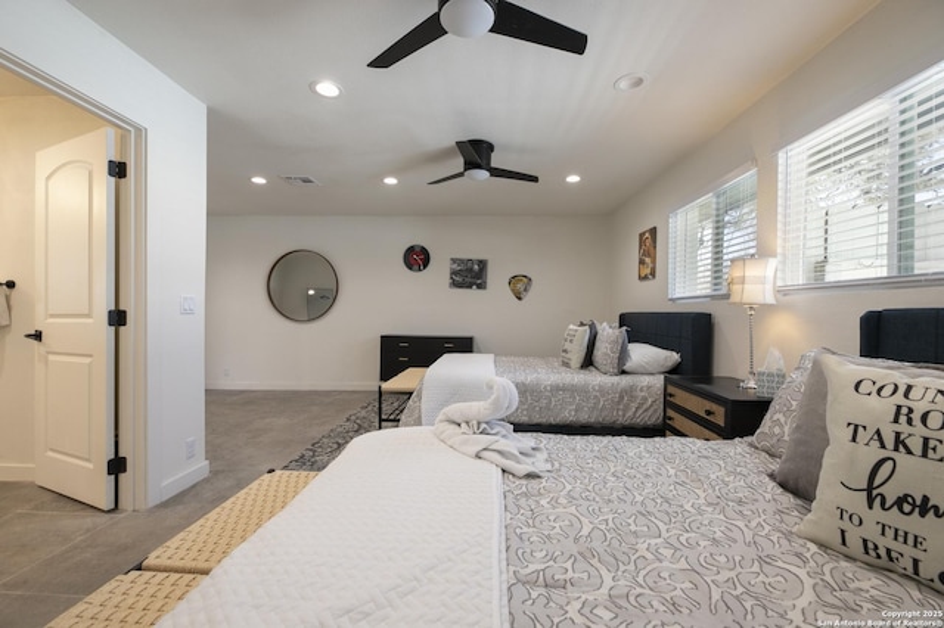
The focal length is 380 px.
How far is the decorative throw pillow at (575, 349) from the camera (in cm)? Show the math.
Edges: (579, 324), (571, 369)
Real span ≈ 40.2 cm
Span in the image = √((579 − 571)² + (369 − 324)²) = 46 px
Distance = focal length × real span / span in the image = 380 × 40.2 / 46 = 332.1 cm
